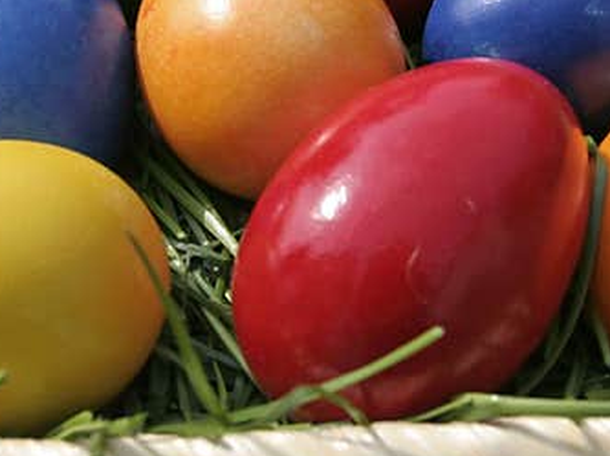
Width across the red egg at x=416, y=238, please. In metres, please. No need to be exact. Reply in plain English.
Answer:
Best guess: 0.04m.
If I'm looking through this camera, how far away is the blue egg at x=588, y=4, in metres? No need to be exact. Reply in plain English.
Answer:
I'd say 0.35m.
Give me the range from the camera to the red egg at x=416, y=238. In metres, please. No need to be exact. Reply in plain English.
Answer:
0.31m, roughly.
